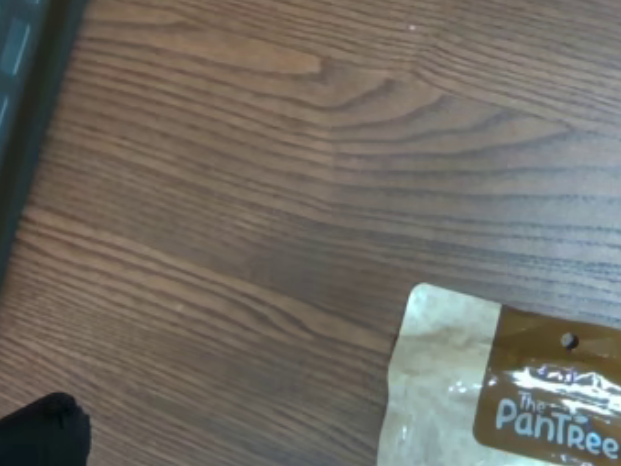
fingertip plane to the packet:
128 mm
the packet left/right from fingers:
71 mm to the right
